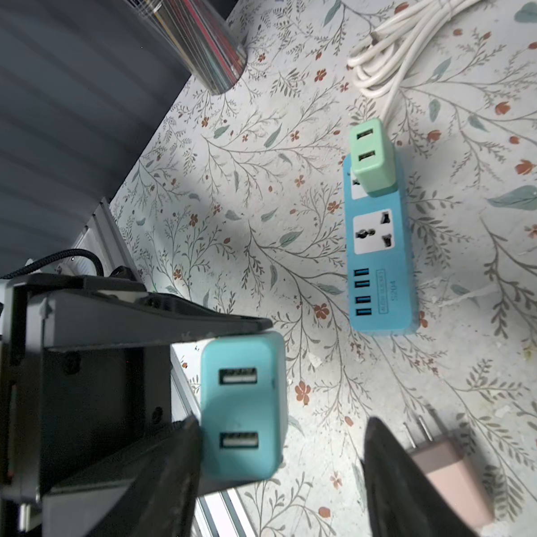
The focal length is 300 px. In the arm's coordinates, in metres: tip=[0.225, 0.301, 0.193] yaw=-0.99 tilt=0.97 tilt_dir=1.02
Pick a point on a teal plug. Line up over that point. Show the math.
Teal plug: at (245, 415)
Where the gripper would land: (278, 433)
Offset right in the picture: about -0.008 m
Offset up in the picture: about 0.005 m
Picture right, in the arm's axes = (cos(yaw), sin(yaw)) = (cos(-0.99), sin(-0.99)) = (0.549, -0.836)
Picture up, in the arm's axes = (-sin(yaw), cos(yaw)) = (0.836, 0.549)
Move = offset right * picture right + offset up * picture up = -0.008 * (0.549, -0.836) + 0.005 * (0.836, 0.549) = (0.000, 0.009) m
Goal = tip + move = (0.225, 0.301) + (0.000, 0.009) = (0.225, 0.310) m
Distance to move = sqrt(0.000^2 + 0.009^2) = 0.009 m
Lined up to begin with (within 0.02 m)? 0.009 < 0.02, so yes
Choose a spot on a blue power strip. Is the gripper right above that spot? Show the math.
Blue power strip: at (382, 291)
Where the gripper would land: (278, 433)
Offset right in the picture: about 0.005 m
Offset up in the picture: about 0.079 m
Picture right, in the arm's axes = (cos(yaw), sin(yaw)) = (cos(-0.99), sin(-0.99)) = (0.549, -0.836)
Picture up, in the arm's axes = (-sin(yaw), cos(yaw)) = (0.836, 0.549)
Move = offset right * picture right + offset up * picture up = 0.005 * (0.549, -0.836) + 0.079 * (0.836, 0.549) = (0.069, 0.039) m
Goal = tip + move = (0.225, 0.301) + (0.069, 0.039) = (0.294, 0.340) m
Distance to move = sqrt(0.069^2 + 0.039^2) = 0.079 m
Lined up (within 0.02 m)? 0.079 >= 0.02, so no
